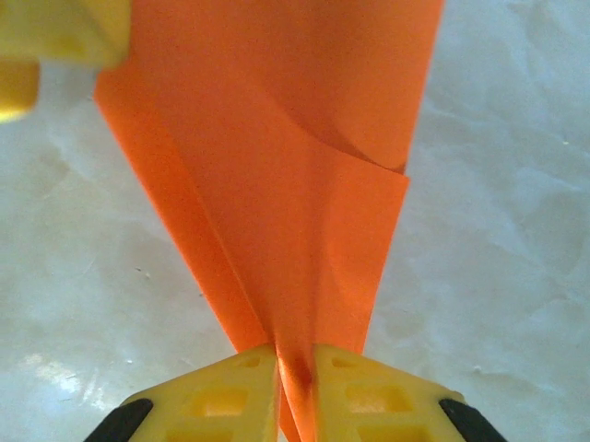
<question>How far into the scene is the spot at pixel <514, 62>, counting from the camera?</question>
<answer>11.8 centimeters</answer>
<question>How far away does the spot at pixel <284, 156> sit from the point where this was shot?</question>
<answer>10.9 centimeters</answer>
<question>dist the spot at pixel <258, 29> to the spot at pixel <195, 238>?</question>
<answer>6.6 centimeters</answer>
